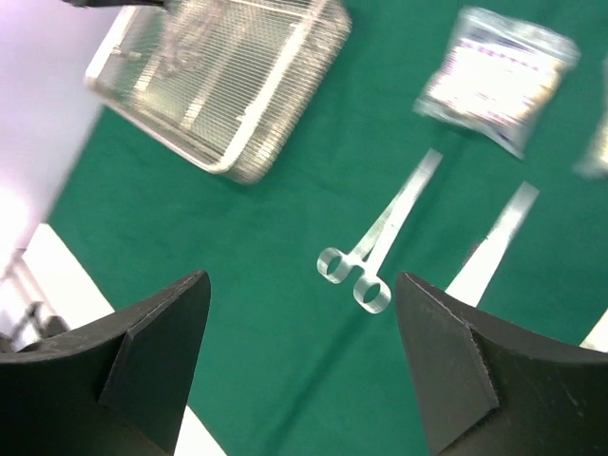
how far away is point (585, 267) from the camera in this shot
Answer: 0.278 m
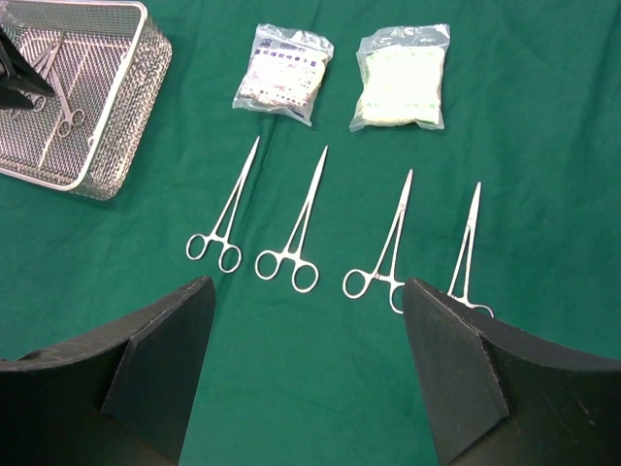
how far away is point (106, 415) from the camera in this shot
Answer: 0.072 m
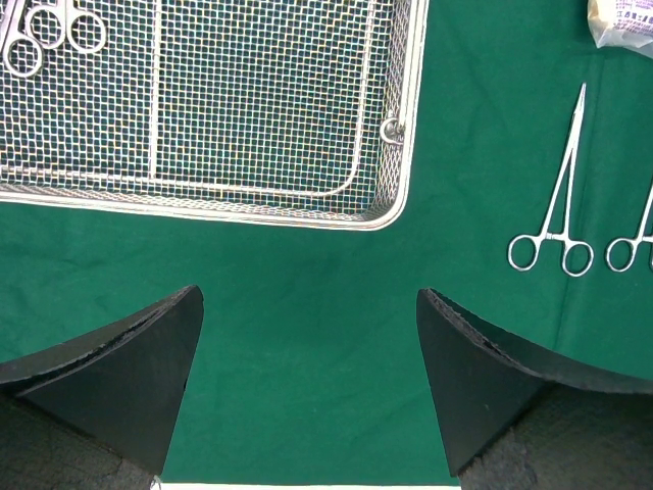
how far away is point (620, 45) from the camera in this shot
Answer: 0.301 m
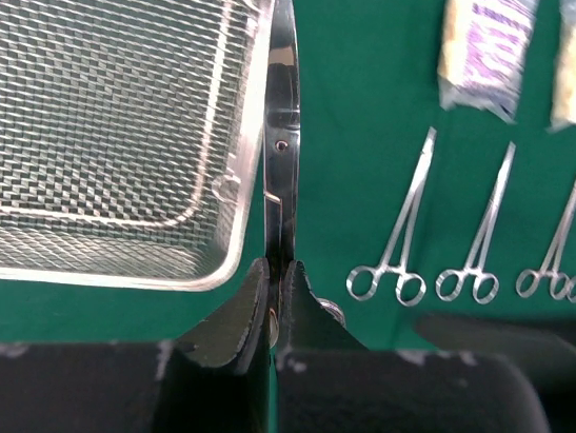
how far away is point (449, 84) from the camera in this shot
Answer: 0.300 m
